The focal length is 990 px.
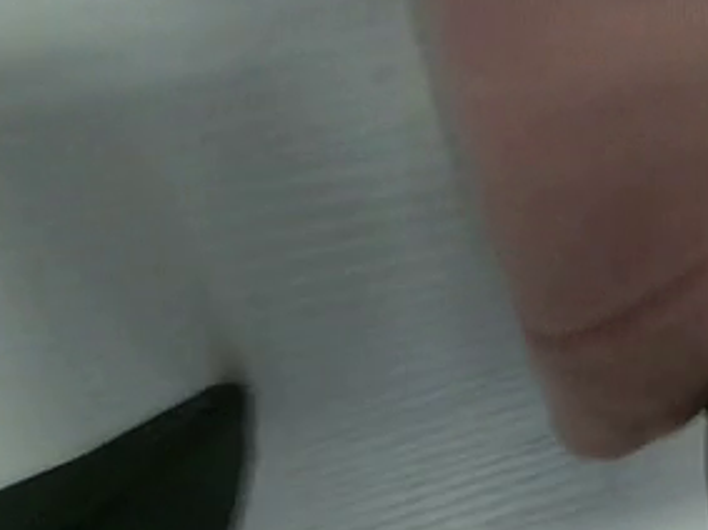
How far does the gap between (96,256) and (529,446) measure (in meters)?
0.077

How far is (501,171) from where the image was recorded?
12.2 cm

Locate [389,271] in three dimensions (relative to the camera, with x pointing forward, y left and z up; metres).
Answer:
(0.139, -0.005, -0.001)

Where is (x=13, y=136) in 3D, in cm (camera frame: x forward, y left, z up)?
(12.2, 3.9, 1.5)

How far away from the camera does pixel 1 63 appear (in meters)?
0.116

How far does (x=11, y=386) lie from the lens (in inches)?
5.74

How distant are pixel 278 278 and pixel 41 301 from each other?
3.1 cm

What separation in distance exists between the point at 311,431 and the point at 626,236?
0.060 metres

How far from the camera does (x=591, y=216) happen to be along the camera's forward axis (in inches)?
4.95

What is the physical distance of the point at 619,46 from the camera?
0.111 meters

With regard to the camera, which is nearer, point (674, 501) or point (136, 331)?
point (136, 331)

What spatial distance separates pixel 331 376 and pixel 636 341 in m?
0.046

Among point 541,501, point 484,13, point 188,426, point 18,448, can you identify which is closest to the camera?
point 484,13

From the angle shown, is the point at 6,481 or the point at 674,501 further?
the point at 674,501

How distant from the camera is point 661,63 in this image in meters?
0.113

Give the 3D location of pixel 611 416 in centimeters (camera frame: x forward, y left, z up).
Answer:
(14.4, -3.9, -2.3)

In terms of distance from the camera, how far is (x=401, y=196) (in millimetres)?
131

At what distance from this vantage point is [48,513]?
0.098m

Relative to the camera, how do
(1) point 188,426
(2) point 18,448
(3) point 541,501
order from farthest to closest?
(3) point 541,501, (2) point 18,448, (1) point 188,426

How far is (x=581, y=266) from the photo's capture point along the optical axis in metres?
0.130

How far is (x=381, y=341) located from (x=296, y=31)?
50 mm

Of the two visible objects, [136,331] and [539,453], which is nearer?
[136,331]

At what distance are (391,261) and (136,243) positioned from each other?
0.110 feet
